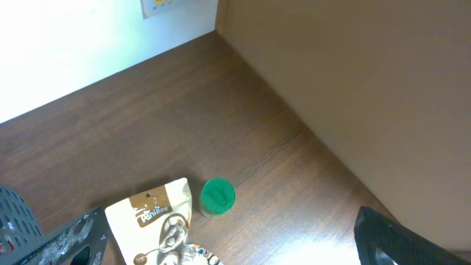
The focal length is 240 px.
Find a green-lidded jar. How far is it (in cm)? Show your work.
Location: (218, 192)
Edges: (217, 178), (217, 215)
Span in pixels = 215 - 178 = 37 px
Actual span ≈ 6.7 cm
Depth = focal length * actual span / span in pixels = 240 * 6.7 / 37 = 43.5 cm
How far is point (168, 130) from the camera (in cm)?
57.9
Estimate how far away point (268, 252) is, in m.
0.500
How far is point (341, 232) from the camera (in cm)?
54.8
